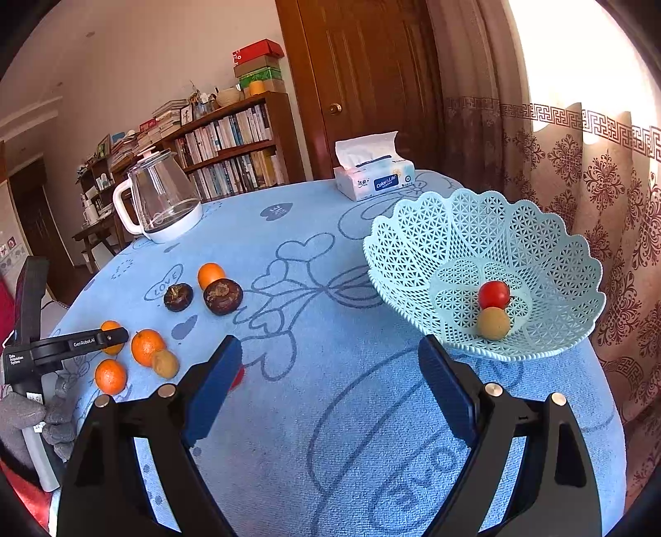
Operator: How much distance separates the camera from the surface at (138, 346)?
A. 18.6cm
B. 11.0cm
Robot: A.
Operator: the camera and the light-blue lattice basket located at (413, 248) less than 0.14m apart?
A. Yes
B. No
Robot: B.
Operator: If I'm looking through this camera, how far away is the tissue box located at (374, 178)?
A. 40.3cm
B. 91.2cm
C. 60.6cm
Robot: A.
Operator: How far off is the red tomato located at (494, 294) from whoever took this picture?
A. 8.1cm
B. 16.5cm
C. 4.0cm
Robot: B.
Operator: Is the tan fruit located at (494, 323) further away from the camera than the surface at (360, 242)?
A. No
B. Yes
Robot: A.
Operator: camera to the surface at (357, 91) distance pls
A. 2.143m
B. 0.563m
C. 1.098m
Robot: C.
